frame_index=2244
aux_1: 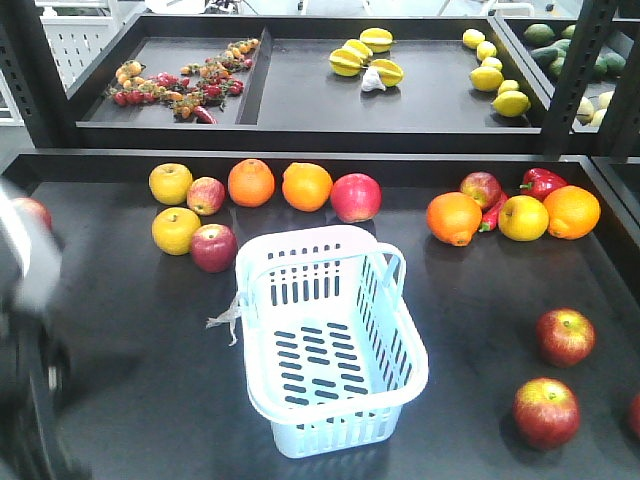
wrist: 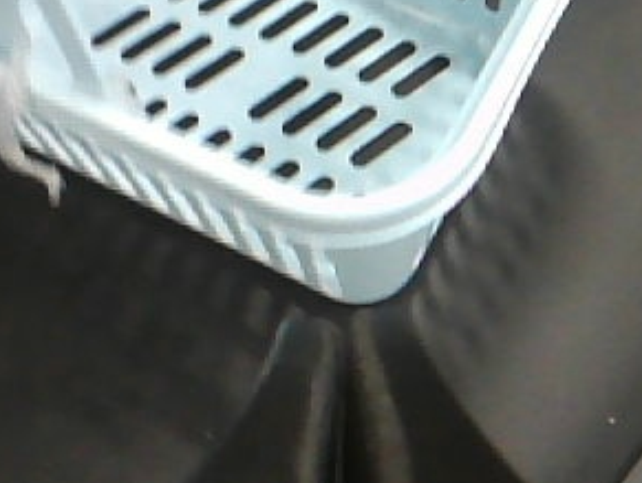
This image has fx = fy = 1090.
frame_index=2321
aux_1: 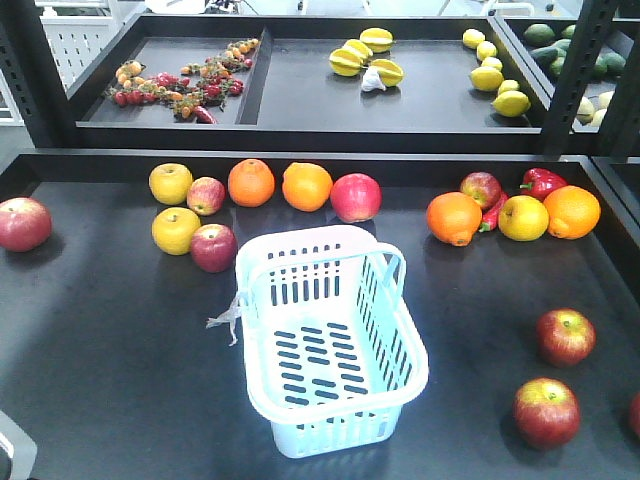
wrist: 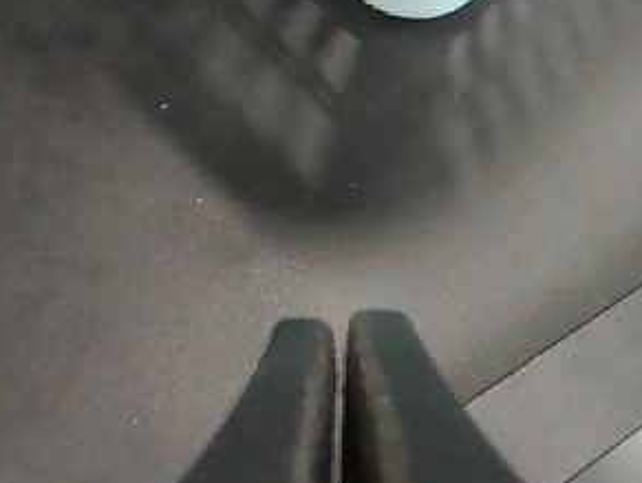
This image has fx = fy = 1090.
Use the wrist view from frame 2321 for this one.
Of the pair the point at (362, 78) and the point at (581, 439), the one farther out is the point at (362, 78).
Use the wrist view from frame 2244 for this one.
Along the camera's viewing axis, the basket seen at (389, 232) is 0.33 metres out.
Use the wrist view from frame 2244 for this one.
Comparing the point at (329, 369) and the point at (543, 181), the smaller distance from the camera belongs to the point at (329, 369).
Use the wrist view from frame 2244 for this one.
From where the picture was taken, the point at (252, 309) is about 0.46 metres away.
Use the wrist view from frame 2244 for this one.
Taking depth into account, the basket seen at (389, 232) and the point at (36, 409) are 0.20 metres apart.
